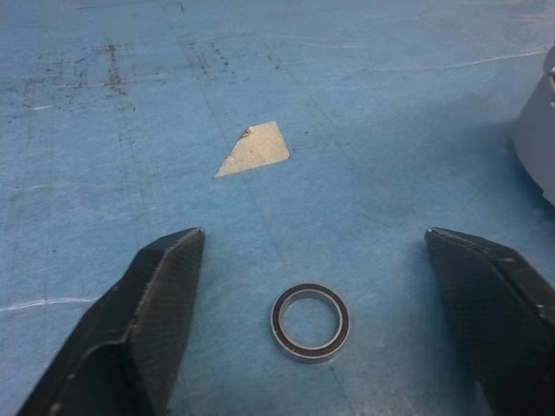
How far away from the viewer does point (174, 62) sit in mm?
185

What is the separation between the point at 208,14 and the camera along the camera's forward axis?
22.9cm

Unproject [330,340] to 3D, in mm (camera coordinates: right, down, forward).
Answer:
(13, 33, 89)

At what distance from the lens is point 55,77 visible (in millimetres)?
172

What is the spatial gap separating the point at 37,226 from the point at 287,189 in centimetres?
8.5

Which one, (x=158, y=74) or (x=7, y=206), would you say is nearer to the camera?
(x=7, y=206)

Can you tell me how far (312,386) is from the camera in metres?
0.084

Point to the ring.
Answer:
[309, 321]

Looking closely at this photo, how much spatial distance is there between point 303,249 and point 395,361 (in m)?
0.040

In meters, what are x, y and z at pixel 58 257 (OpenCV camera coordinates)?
(-0.068, 0.014, 0.104)

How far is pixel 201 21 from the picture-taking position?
22.1cm

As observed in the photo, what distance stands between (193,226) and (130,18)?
18.6 cm

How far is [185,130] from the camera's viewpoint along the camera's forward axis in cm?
14.6

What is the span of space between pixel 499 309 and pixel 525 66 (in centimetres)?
18.7

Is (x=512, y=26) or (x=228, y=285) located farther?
(x=512, y=26)

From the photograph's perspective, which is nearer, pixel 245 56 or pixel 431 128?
pixel 431 128

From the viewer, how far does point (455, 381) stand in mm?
84

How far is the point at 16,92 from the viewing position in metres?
0.163
